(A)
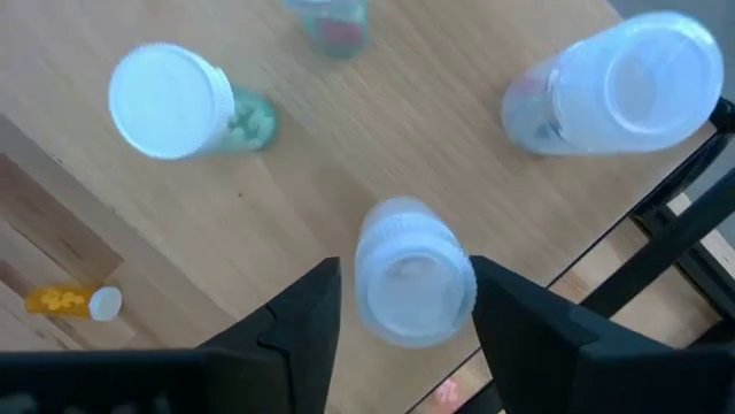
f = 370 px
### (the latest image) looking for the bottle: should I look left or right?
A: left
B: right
B

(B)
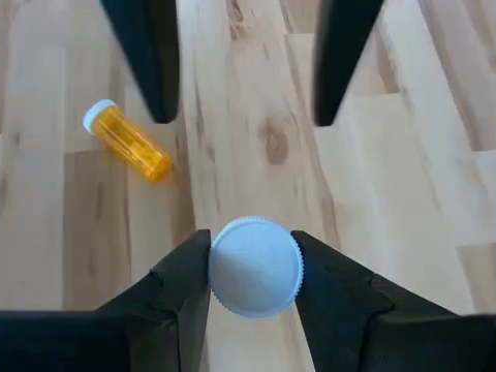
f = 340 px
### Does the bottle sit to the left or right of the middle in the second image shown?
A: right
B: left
B

